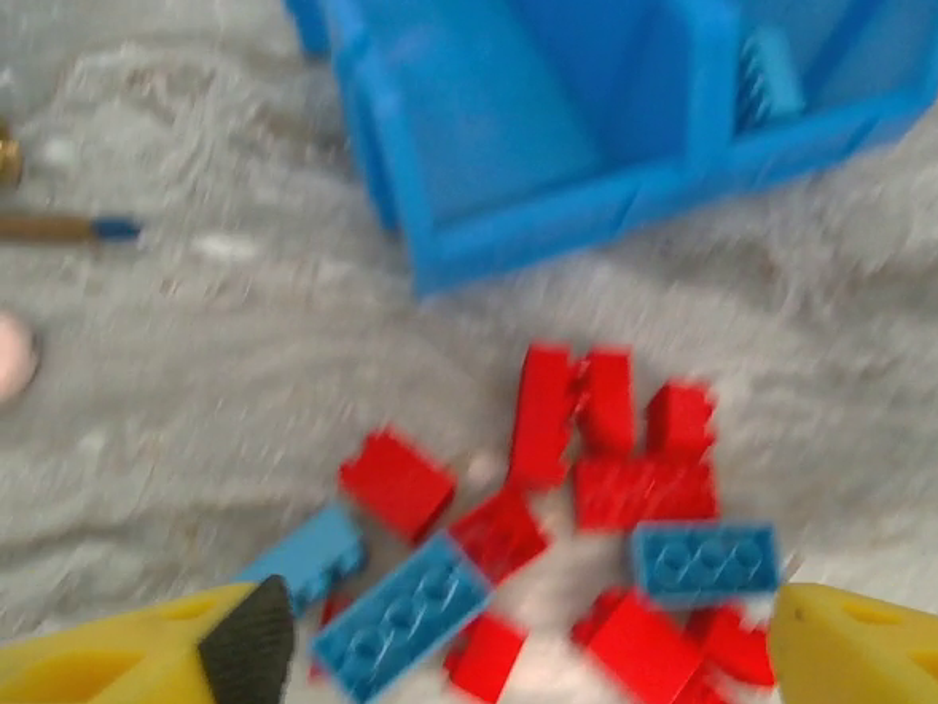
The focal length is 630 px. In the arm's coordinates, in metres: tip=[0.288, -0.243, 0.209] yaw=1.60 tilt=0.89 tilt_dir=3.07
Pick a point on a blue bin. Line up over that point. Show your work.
Blue bin: pixel (526, 131)
Going straight down, the gripper lands at: (474, 650)
Gap right in the picture ≈ 0.021 m
Gap up in the picture ≈ 0.283 m
Picture right, in the arm's axes = (cos(yaw), sin(yaw)) = (cos(1.60), sin(1.60)) = (-0.029, 1.000)
Picture up, in the arm's axes = (-sin(yaw), cos(yaw)) = (-1.000, -0.029)
Move = gap right * picture right + gap up * picture up = 0.021 * (-0.029, 1.000) + 0.283 * (-1.000, -0.029) = (-0.284, 0.013) m
Target = tip + move = (0.288, -0.243) + (-0.284, 0.013) = (0.004, -0.230) m
Distance to move = sqrt((-0.284)^2 + 0.013^2) = 0.284 m
Already lined up (within 0.02 m)? 0.284 >= 0.02, so no
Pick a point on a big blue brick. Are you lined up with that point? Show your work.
Big blue brick: pixel (324, 550)
Going straight down, the gripper lands at: (474, 650)
Gap right in the picture ≈ -0.060 m
Gap up in the picture ≈ 0.036 m
Picture right, in the arm's axes = (cos(yaw), sin(yaw)) = (cos(1.60), sin(1.60)) = (-0.029, 1.000)
Picture up, in the arm's axes = (-sin(yaw), cos(yaw)) = (-1.000, -0.029)
Move = gap right * picture right + gap up * picture up = -0.060 * (-0.029, 1.000) + 0.036 * (-1.000, -0.029) = (-0.034, -0.061) m
Target = tip + move = (0.288, -0.243) + (-0.034, -0.061) = (0.254, -0.304) m
Distance to move = sqrt((-0.034)^2 + (-0.061)^2) = 0.070 m
Lined up (within 0.02 m)? 0.070 >= 0.02, so no
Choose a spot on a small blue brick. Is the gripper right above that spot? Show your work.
Small blue brick: pixel (433, 596)
Going straight down, the gripper lands at: (474, 650)
Gap right in the picture ≈ -0.015 m
Gap up in the picture ≈ 0.018 m
Picture right, in the arm's axes = (cos(yaw), sin(yaw)) = (cos(1.60), sin(1.60)) = (-0.029, 1.000)
Picture up, in the arm's axes = (-sin(yaw), cos(yaw)) = (-1.000, -0.029)
Move = gap right * picture right + gap up * picture up = -0.015 * (-0.029, 1.000) + 0.018 * (-1.000, -0.029) = (-0.018, -0.016) m
Target = tip + move = (0.288, -0.243) + (-0.018, -0.016) = (0.270, -0.259) m
Distance to move = sqrt((-0.018)^2 + (-0.016)^2) = 0.024 m
Lined up (within 0.02 m)? 0.024 >= 0.02, so no
